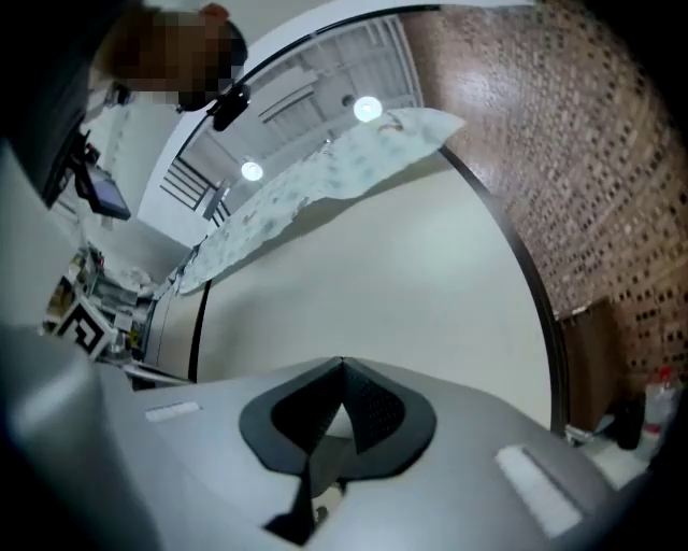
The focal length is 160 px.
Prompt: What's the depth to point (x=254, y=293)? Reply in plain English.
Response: The distance from the camera to point (x=254, y=293) is 36.0 centimetres.

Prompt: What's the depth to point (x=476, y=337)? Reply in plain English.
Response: The distance from the camera to point (x=476, y=337) is 13.9 centimetres.

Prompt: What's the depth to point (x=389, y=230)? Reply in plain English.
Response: The distance from the camera to point (x=389, y=230) is 24.4 centimetres.

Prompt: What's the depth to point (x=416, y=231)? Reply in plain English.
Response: The distance from the camera to point (x=416, y=231) is 22.1 centimetres.

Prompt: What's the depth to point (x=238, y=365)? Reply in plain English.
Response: The distance from the camera to point (x=238, y=365) is 29.7 centimetres.

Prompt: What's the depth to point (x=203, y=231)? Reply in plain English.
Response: The distance from the camera to point (x=203, y=231) is 200.7 centimetres.

